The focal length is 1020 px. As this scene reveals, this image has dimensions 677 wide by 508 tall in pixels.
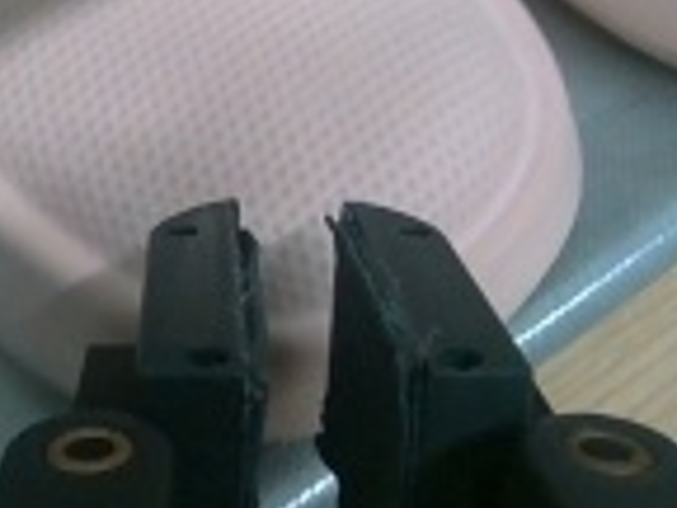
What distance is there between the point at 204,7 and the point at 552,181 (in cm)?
5.5

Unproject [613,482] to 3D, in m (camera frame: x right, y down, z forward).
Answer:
(0.018, 0.015, 0.072)

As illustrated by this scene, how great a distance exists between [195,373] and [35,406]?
0.07 m

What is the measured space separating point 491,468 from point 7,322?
76 millimetres

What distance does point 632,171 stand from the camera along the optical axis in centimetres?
16.1

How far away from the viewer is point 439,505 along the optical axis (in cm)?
8.1

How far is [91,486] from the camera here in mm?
67

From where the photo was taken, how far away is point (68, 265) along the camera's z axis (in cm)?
11.4

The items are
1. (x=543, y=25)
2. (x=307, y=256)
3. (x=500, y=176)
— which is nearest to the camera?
(x=307, y=256)

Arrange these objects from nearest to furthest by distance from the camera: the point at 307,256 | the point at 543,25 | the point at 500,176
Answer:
1. the point at 307,256
2. the point at 500,176
3. the point at 543,25

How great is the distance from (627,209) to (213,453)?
9.7 cm

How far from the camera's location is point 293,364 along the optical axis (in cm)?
11.2

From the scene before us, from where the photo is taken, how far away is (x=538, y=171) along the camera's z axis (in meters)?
0.14

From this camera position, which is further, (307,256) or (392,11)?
(392,11)

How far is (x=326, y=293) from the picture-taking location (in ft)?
0.37

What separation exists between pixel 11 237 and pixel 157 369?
0.180 ft

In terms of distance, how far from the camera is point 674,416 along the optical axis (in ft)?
0.50

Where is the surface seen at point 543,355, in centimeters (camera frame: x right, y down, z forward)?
(2.8, 1.4, 14.8)

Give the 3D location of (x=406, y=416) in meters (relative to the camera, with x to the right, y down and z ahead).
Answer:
(0.005, 0.012, 0.080)

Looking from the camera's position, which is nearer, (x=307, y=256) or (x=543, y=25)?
(x=307, y=256)

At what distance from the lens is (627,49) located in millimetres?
173

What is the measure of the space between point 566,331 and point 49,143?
0.08 metres

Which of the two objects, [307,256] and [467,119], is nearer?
[307,256]
